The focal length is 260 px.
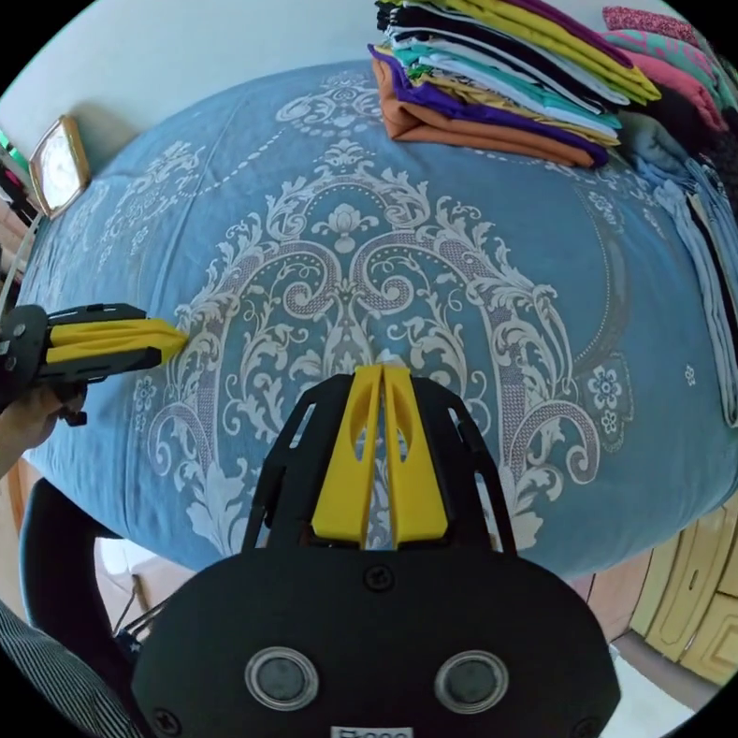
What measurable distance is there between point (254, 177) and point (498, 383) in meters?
0.433

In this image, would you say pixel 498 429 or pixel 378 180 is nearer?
pixel 498 429

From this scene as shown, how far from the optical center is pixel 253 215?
29.5 centimetres

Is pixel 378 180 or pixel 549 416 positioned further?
pixel 378 180

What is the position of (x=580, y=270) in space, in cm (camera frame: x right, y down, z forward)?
(24.4, -11.7, 23.1)

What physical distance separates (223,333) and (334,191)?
21.8 cm

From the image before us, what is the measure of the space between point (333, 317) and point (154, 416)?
0.247 m

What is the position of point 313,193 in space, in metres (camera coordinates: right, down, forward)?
(-0.073, -0.225, 0.291)

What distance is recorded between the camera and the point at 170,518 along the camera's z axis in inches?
8.74

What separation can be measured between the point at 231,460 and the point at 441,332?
23.5 cm

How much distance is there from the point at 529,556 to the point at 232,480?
289 mm

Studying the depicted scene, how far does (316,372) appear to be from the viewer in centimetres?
23.6

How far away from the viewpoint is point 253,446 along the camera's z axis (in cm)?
22.8

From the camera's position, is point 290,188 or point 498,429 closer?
point 498,429

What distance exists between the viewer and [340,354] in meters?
0.237

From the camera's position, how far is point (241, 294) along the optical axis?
0.875ft

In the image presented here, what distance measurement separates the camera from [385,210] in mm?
272

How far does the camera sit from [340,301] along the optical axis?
0.818ft

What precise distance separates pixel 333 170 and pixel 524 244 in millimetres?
265

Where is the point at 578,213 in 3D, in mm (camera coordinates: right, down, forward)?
(283, -217, 250)

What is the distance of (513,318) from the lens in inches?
8.96
